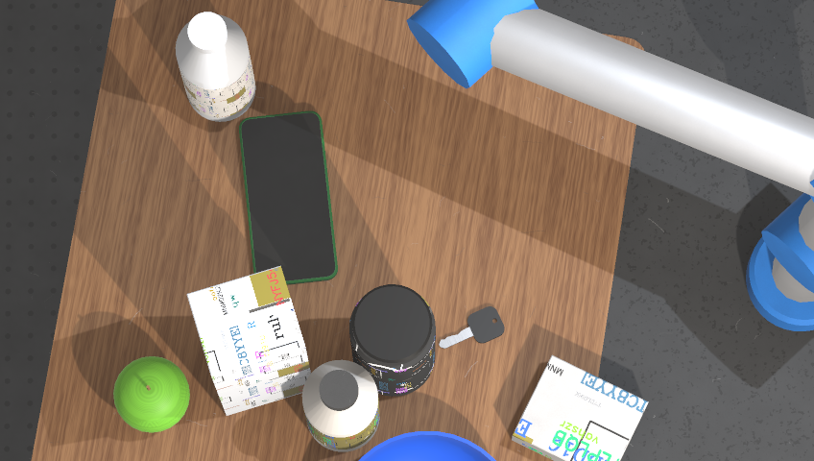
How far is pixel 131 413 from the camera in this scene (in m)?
2.684

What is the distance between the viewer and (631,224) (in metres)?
2.762

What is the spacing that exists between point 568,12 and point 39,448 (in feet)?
1.836

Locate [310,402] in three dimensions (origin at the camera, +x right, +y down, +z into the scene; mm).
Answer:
(-75, 133, 2627)

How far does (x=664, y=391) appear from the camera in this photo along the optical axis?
8.969 ft

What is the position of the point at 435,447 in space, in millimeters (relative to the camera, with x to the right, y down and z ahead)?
(23, 172, 2702)

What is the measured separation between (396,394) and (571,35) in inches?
17.60

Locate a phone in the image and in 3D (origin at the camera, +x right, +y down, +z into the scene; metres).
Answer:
[288, 196], at (-0.096, -0.028, 2.759)

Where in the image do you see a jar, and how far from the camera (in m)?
(394, 338), 2.587 m

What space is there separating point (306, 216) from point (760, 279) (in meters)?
0.369

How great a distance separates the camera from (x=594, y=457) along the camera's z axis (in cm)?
269.1

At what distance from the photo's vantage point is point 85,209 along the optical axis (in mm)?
2766

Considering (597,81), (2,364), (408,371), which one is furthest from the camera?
(2,364)

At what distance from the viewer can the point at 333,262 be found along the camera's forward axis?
9.014 feet

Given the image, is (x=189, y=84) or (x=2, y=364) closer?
(x=189, y=84)

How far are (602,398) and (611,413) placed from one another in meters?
0.014

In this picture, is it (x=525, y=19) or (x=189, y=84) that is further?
(x=189, y=84)

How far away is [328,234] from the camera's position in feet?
9.030

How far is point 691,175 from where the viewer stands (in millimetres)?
2770
